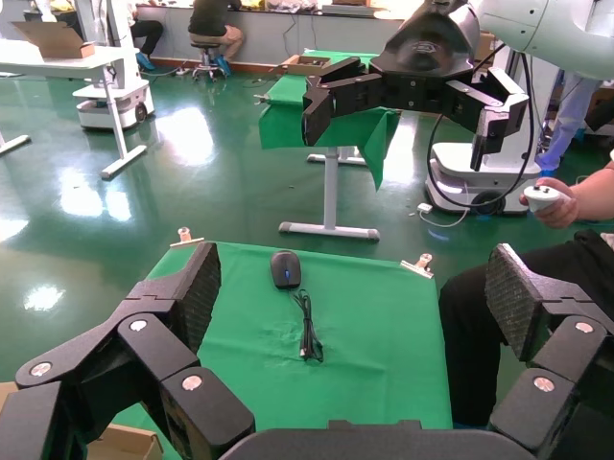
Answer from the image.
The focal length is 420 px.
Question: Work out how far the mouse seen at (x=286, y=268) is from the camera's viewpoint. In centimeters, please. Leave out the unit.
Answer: 84.2

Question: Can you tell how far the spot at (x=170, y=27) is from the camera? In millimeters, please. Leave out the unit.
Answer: 4442

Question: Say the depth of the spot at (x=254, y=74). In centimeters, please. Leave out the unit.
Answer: 464.0

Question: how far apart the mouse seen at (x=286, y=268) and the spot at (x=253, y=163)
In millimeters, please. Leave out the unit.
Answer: 2056

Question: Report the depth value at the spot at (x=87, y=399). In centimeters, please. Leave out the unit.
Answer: 9.8

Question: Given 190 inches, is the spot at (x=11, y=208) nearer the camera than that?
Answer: Yes

